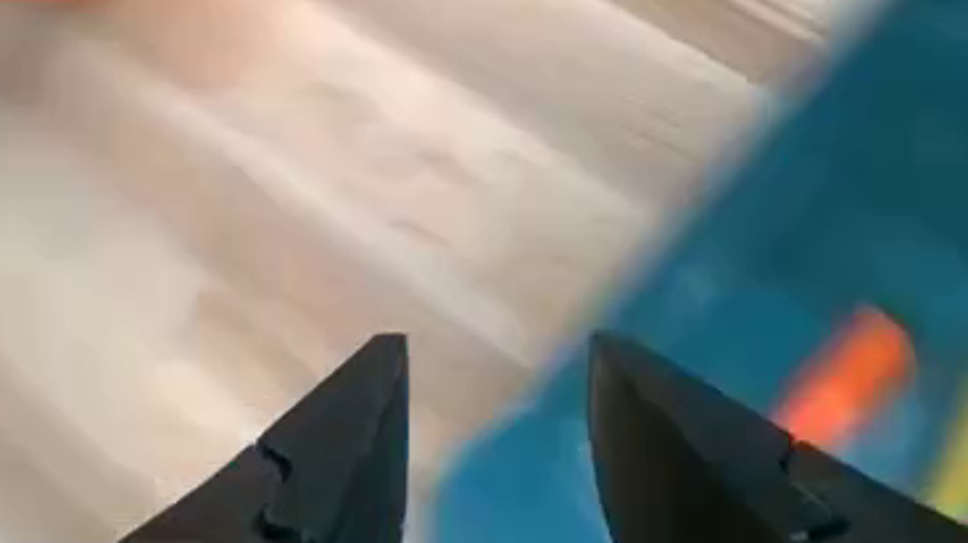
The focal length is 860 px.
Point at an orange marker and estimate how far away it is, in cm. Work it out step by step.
Location: (850, 372)
Edges: (820, 357), (876, 408)
Apparent span = sqrt((876 - 820)**2 + (408 - 357)**2) = 76 px
Physical span ~ 1.8 cm
Distance from the camera = focal length * physical span / apparent span = 860 * 1.8 / 76 = 20.4 cm
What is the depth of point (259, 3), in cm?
27.7
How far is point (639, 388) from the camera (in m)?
0.087
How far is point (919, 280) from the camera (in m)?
0.217
